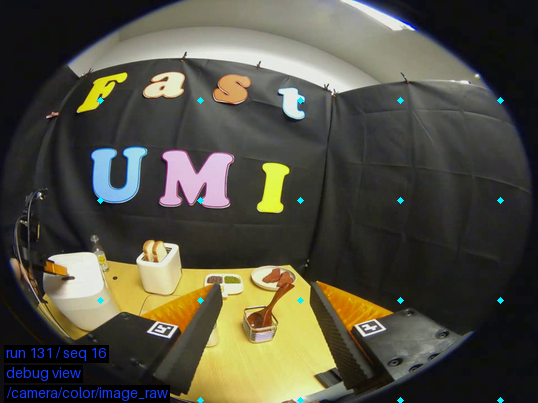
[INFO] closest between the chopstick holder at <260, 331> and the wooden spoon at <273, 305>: chopstick holder
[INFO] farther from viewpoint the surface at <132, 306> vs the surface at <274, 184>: surface at <274, 184>
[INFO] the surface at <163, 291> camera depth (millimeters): 488
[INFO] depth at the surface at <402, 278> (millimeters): 669
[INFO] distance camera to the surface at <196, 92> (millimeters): 768
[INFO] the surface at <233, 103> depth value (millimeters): 882
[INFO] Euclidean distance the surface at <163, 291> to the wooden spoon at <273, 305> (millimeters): 407
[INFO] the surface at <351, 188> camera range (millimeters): 1039
